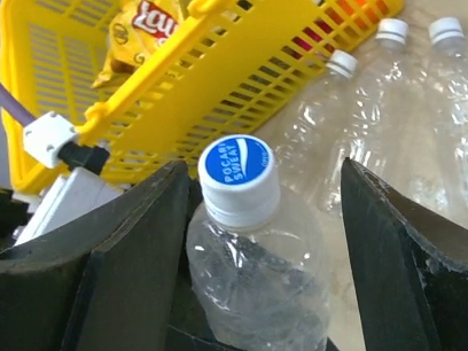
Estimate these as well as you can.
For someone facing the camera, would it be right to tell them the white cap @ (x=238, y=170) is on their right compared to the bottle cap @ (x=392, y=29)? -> yes
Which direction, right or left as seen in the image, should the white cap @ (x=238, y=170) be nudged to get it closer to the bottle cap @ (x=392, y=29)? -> right
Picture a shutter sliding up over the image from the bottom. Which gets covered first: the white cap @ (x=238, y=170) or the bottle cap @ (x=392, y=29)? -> the white cap
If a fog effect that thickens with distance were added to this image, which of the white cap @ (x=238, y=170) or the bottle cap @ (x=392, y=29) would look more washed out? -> the bottle cap
